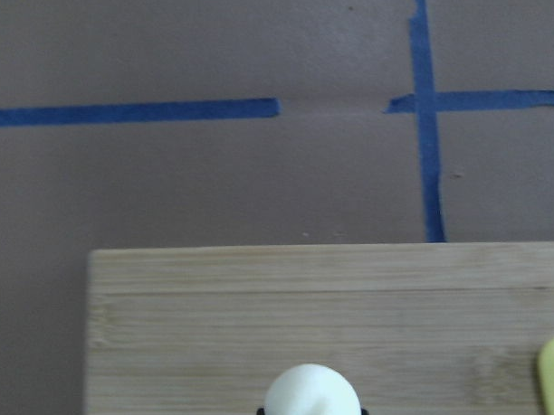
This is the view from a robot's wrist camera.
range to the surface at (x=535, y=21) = 8.3 inches
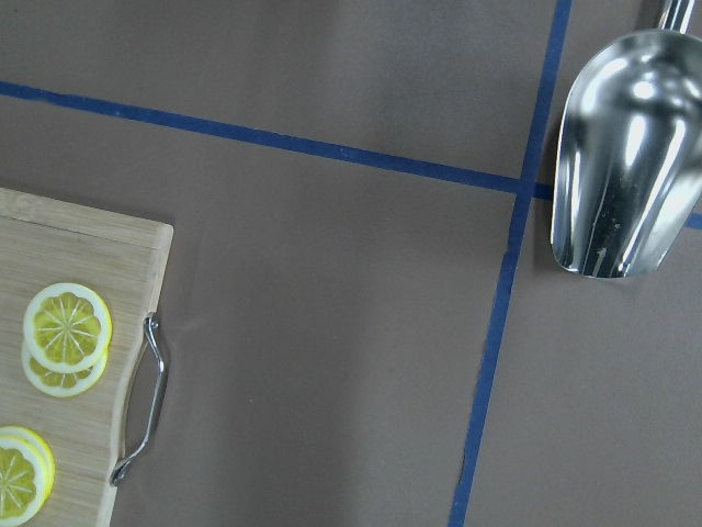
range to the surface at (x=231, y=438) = 13.8 inches
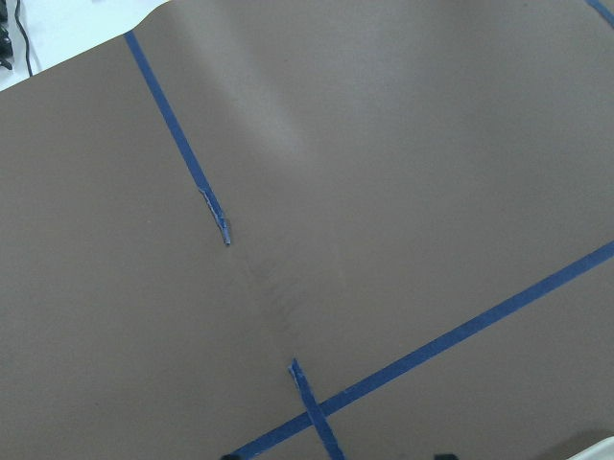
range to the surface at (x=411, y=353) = 12.9 inches
